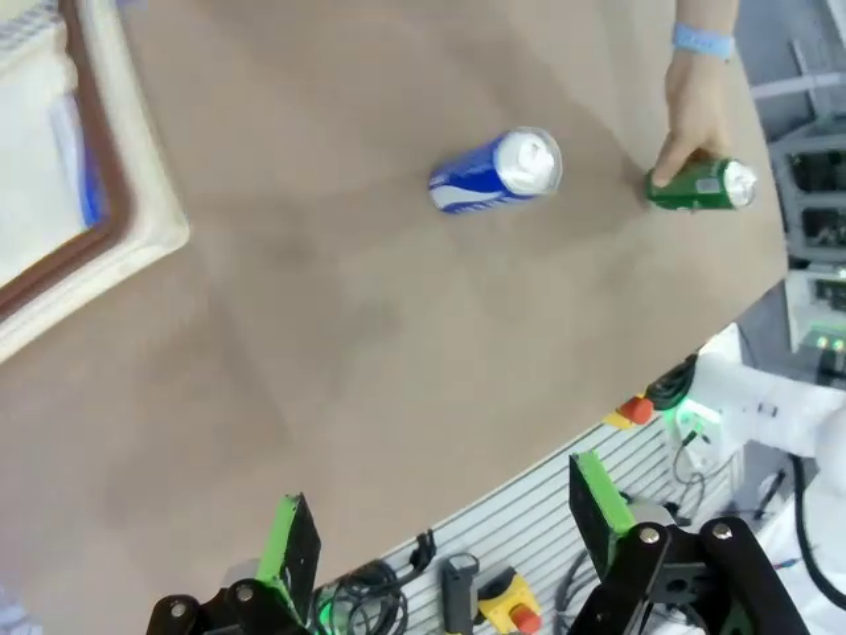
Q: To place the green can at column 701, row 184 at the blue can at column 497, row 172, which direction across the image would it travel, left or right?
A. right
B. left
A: B.
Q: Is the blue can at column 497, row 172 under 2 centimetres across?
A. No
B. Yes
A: A.
